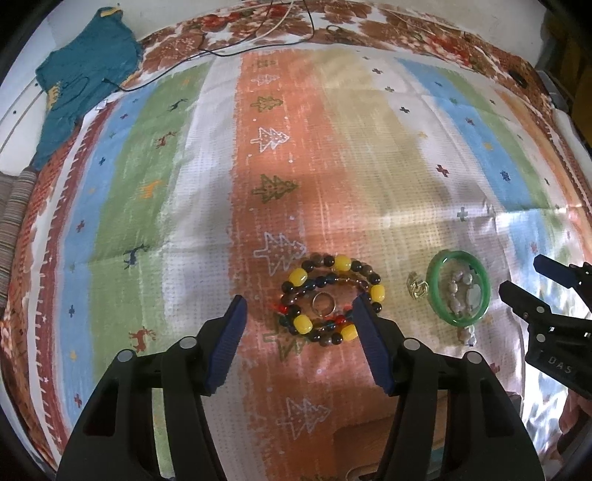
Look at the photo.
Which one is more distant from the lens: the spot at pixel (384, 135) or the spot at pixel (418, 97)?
spot at pixel (418, 97)
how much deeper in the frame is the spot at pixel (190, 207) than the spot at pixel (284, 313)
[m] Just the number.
0.033
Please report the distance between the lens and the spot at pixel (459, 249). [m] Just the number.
0.187
